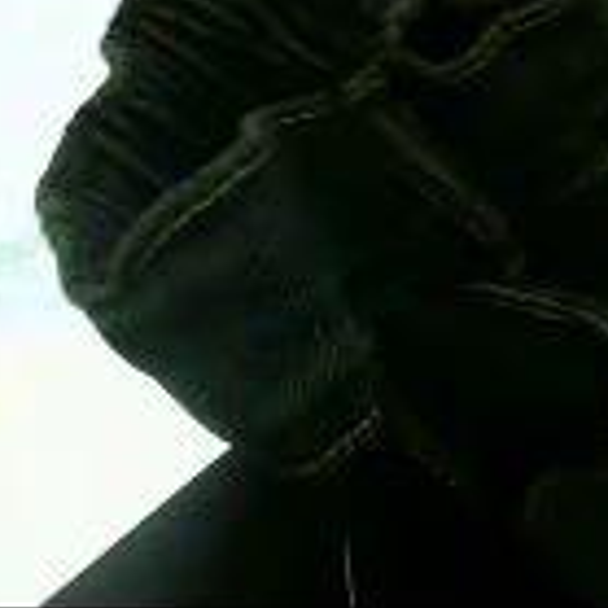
I'd like to know the distance between the point at (94, 15) and the point at (10, 247). (Unit: cm) Answer: roughly 5 centimetres
I'd like to know the distance between the point at (6, 72) and the point at (107, 417). (Unit: cm) Answer: roughly 8 centimetres
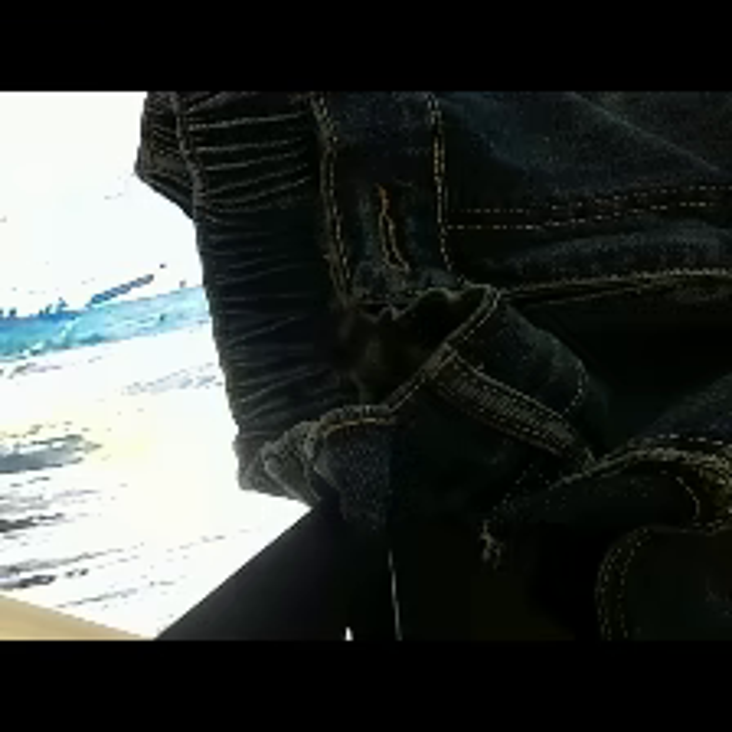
I'd like to know the distance between the point at (40, 325) and the point at (34, 459). (Unit: cm) Answer: roughly 5 centimetres
I'd like to know the distance between the point at (151, 524) and the point at (73, 410). (Unit: cm) Answer: roughly 5 centimetres
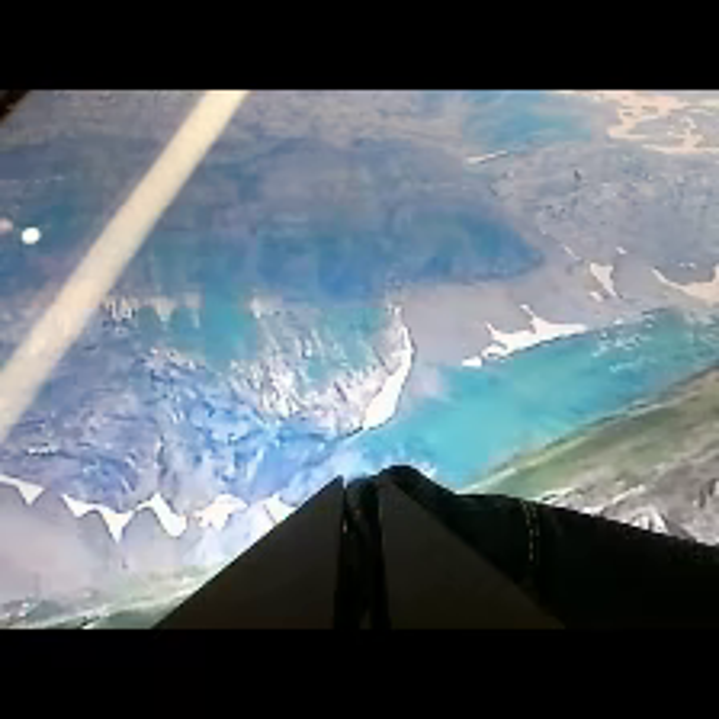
I'd like to know the distance between the point at (454, 361) and the point at (553, 380). (Unit: cm) Answer: roughly 4 centimetres
I'd like to know the distance between the point at (653, 467) and the point at (406, 117). (Unit: cm) Answer: roughly 21 centimetres
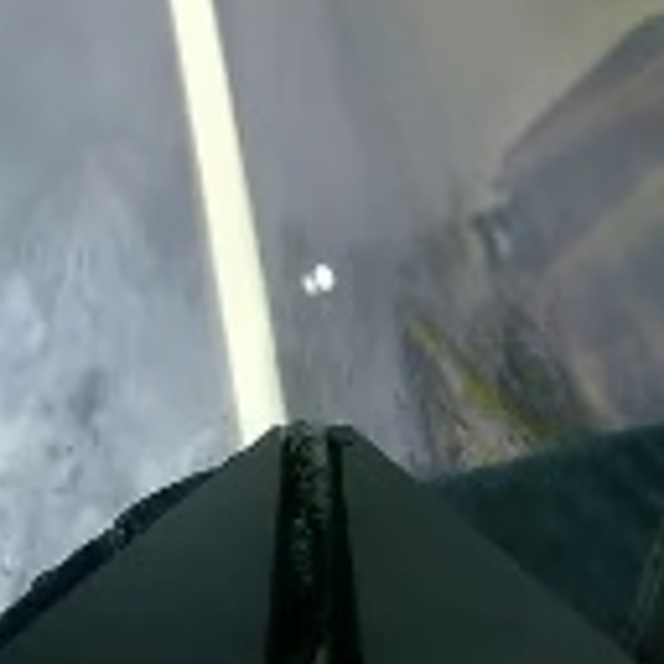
I'd like to know the distance between the point at (173, 256) and the point at (453, 215). (Unit: cm) Answer: roughly 23 centimetres
I'd like to know the distance between the point at (443, 137) and the point at (412, 33). (Unit: cm) Answer: roughly 7 centimetres
